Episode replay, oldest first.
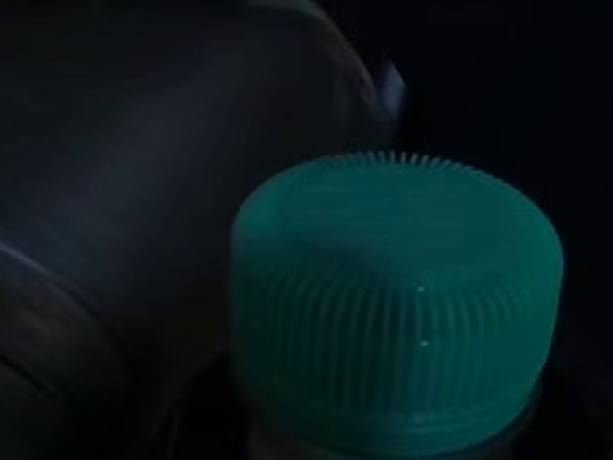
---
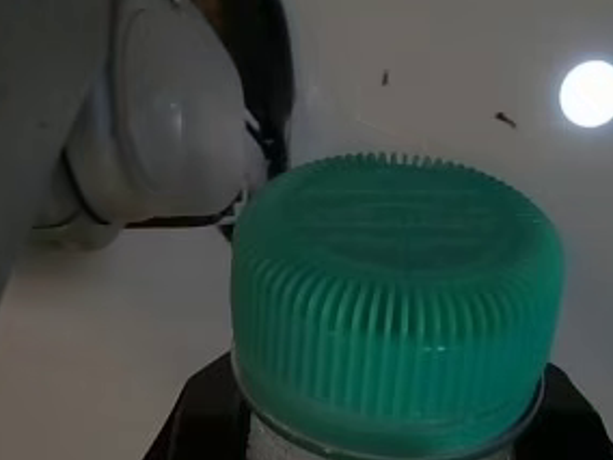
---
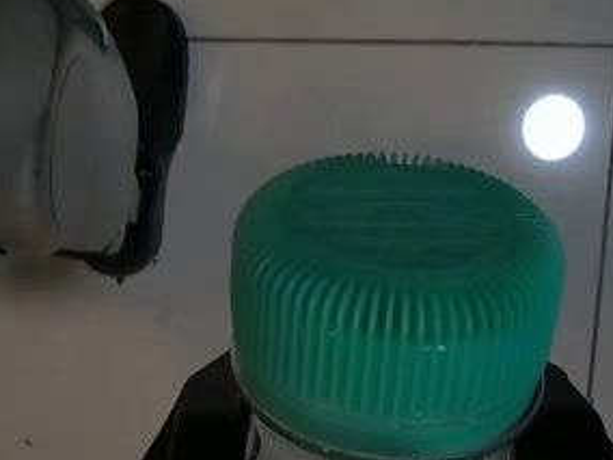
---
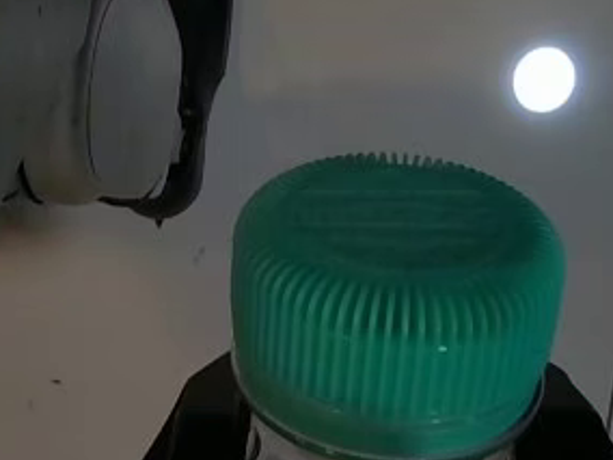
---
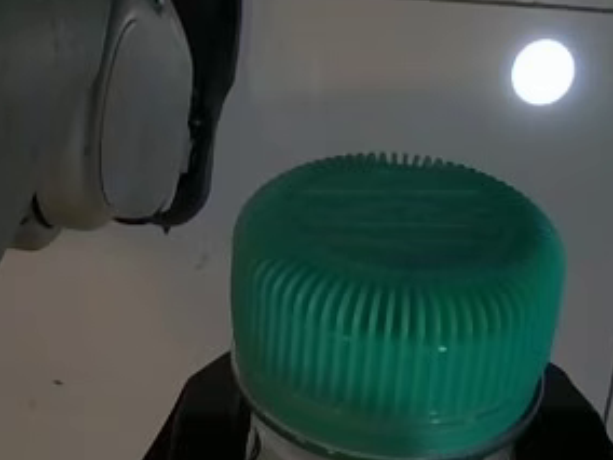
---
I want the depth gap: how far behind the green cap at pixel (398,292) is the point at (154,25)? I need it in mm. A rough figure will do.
205
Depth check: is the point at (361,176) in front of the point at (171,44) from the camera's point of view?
Yes
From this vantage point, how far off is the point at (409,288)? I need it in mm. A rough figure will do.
67
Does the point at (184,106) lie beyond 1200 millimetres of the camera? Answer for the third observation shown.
No
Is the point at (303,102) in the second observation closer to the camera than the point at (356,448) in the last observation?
No
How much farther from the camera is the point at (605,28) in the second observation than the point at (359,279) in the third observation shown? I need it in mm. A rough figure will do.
540
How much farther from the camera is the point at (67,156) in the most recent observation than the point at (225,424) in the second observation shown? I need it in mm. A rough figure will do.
153
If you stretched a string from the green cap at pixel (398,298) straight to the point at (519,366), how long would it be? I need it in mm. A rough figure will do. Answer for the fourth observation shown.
12
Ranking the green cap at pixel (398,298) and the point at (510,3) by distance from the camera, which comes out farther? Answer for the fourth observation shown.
point at (510,3)
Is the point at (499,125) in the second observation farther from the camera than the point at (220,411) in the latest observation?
Yes
